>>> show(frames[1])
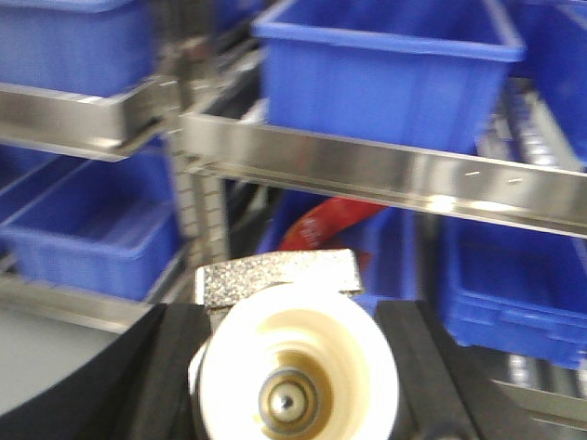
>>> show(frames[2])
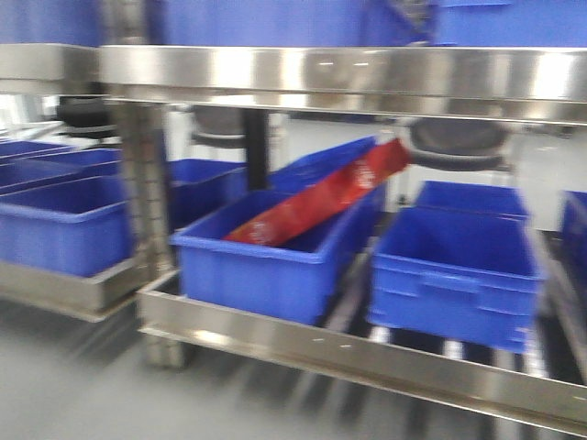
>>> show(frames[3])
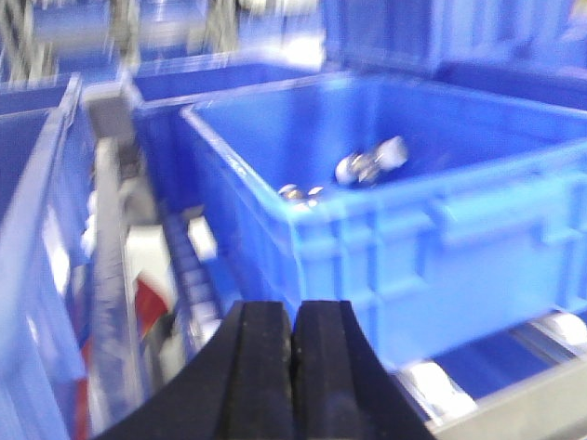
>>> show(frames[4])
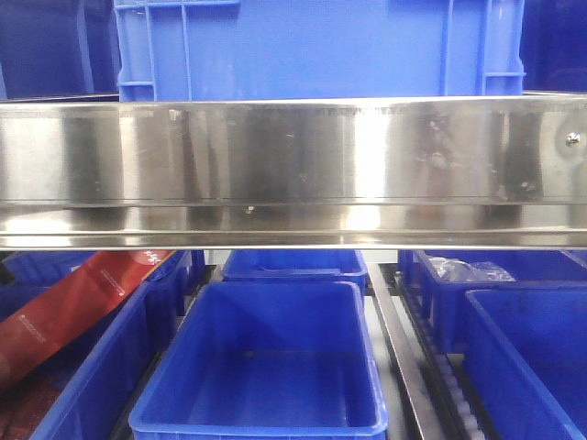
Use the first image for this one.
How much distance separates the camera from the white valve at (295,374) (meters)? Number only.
0.102
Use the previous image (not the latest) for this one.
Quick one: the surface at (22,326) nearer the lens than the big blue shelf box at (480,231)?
yes
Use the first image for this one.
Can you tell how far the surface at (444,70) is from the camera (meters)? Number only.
0.630
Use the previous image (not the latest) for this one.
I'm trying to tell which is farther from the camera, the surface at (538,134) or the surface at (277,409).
surface at (538,134)
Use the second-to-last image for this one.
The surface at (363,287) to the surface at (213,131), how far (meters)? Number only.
0.364
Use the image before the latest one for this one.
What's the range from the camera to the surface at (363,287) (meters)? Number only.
0.330
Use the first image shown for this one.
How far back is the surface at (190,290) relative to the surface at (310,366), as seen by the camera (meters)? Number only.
1.134
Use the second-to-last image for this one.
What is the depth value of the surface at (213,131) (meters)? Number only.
0.612
